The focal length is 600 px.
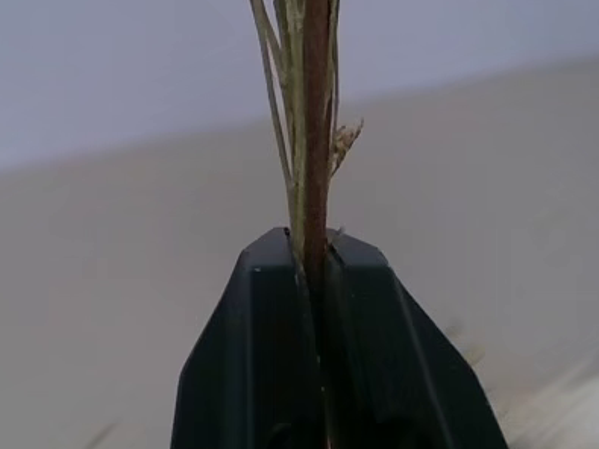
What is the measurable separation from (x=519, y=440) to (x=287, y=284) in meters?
0.33

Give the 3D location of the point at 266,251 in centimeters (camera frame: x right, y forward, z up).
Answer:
(-0.5, 8.4, -0.4)

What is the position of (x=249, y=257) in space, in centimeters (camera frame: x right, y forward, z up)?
(-0.7, 8.2, -0.4)

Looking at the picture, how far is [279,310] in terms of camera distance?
7.2 centimetres

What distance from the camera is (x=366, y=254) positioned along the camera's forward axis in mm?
83

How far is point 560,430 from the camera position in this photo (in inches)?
14.15

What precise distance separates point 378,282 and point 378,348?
11 mm

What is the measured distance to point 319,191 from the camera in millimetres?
83

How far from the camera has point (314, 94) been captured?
0.08 metres

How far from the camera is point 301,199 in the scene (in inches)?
3.32

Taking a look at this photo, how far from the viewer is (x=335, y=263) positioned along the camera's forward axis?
0.08m

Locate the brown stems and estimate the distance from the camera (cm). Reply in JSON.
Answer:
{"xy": [316, 67], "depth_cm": 7.8}

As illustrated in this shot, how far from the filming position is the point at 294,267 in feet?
0.26
